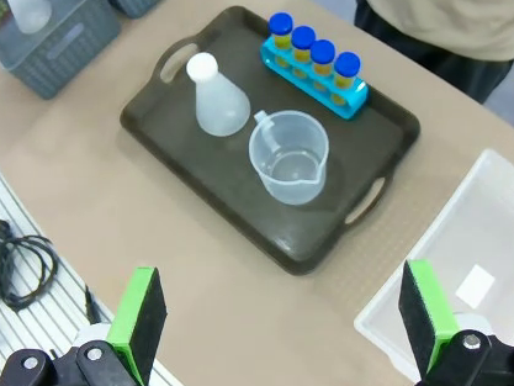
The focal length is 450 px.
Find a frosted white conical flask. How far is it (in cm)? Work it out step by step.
Pixel: (221, 101)
Endpoints: (196, 98), (239, 89)
Size in the image = sqrt((239 - 196)^2 + (98 - 89)^2) = 44 px
Actual size ≈ 6.3 cm
Depth = focal length * actual size / size in the image = 450 * 6.3 / 44 = 64.4 cm
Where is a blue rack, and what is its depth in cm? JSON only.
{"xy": [281, 61], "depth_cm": 67.3}
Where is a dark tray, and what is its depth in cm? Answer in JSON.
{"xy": [369, 143], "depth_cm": 64.6}
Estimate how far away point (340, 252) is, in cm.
59.4
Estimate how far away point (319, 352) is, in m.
0.545
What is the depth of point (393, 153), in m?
0.635
